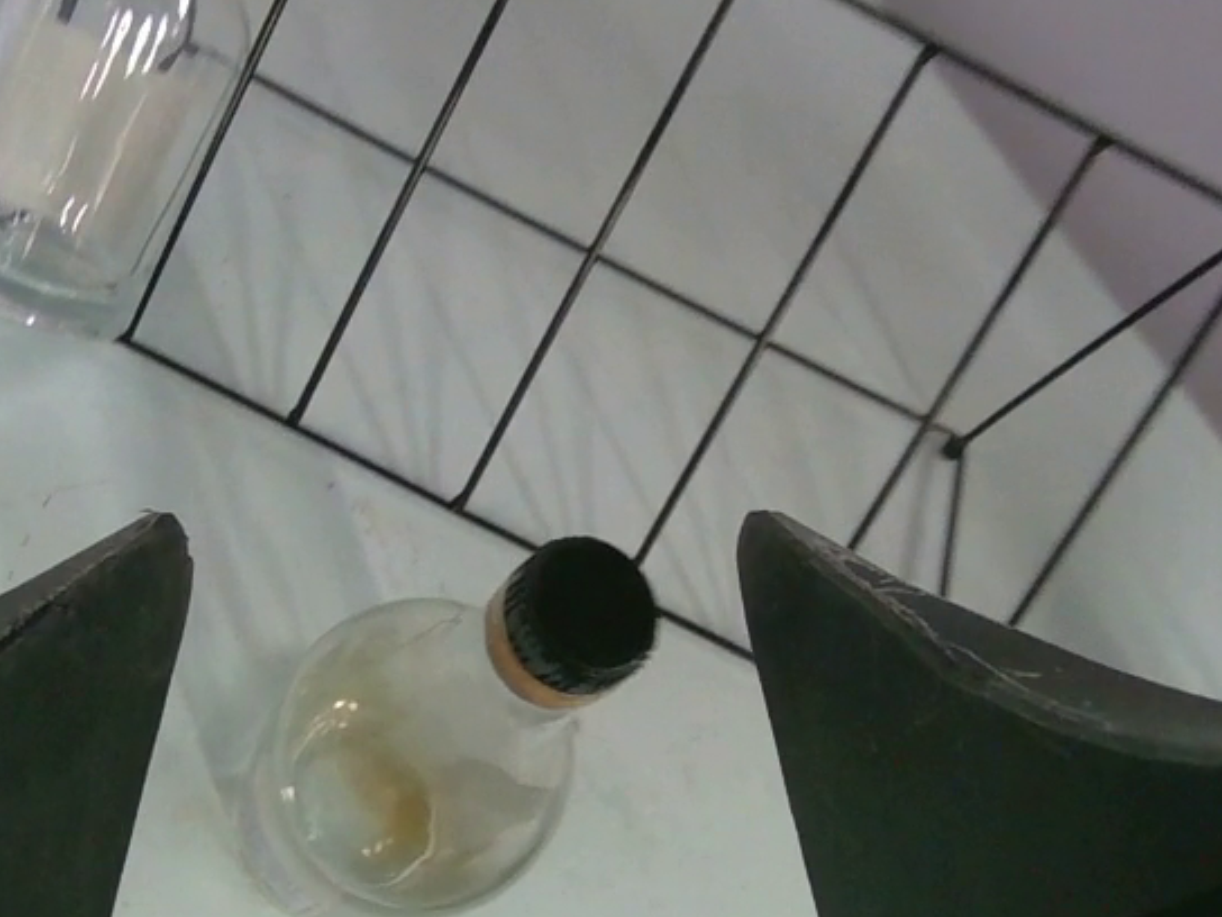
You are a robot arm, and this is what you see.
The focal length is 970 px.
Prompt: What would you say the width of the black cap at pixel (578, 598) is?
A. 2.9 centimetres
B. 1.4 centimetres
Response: A

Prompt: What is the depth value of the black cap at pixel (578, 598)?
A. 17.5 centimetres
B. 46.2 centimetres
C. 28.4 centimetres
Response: A

